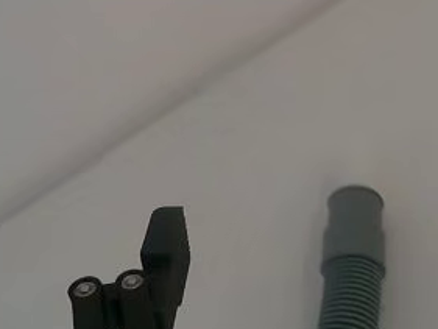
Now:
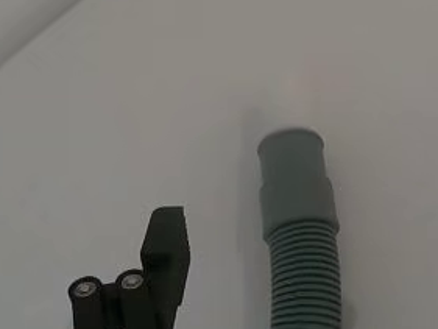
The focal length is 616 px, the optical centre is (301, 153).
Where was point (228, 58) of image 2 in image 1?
[314, 136]
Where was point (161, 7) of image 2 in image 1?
[267, 95]
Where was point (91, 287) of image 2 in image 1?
on the gripper
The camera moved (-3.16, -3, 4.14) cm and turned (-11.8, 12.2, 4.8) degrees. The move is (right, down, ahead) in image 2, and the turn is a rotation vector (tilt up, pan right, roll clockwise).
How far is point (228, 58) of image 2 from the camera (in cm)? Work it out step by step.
In image 1: (314, 136)
Lens distortion: small
With the camera's turn undone = (314, 136) rotated by (11.8, -12.2, -4.8) degrees = (172, 9)
Disparity in x = 172 - 228 = -56 px
Pixels from centre = 172 - 301 = -129 px
Depth = (focal length · move right - pixels from centre · move ahead) / disparity = (616 · (-3.16) - (-129) · 4.14) / (-56) = (-1946.56 - (-534.06)) / (-56) = -1412.5 / (-56) = 25.2 cm
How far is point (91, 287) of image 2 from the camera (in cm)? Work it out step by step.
In image 1: it moves with the camera, so can't triangulate
Depth by eye ≈ 14.2 cm
